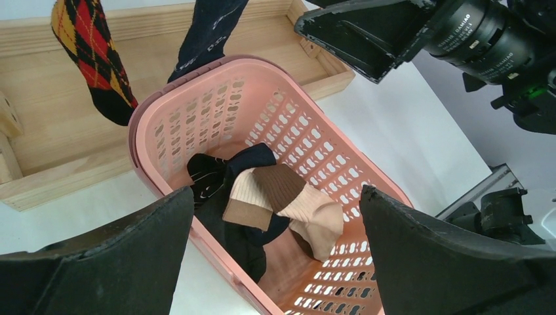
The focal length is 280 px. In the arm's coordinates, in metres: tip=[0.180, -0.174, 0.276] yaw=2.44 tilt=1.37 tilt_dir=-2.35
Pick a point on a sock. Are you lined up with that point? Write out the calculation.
Sock: pixel (78, 19)
Where the gripper would land, going straight down: (206, 259)
Gap right in the image ≈ -0.145 m
Gap up in the image ≈ 0.146 m
Image right, in the arm's axes = (cos(yaw), sin(yaw)) = (cos(2.44), sin(2.44)) = (-0.764, 0.645)
Image up, in the arm's axes = (-sin(yaw), cos(yaw)) = (-0.645, -0.764)
Move = gap right × image right + gap up × image up = -0.145 × (-0.764, 0.645) + 0.146 × (-0.645, -0.764) = (0.017, -0.205) m
Goal = tip + move = (0.180, -0.174) + (0.017, -0.205) = (0.197, -0.379) m
Length of the move = √(0.017² + (-0.205)²) = 0.206 m
Lined up (within 0.02 m)? 0.206 ≥ 0.02, so no
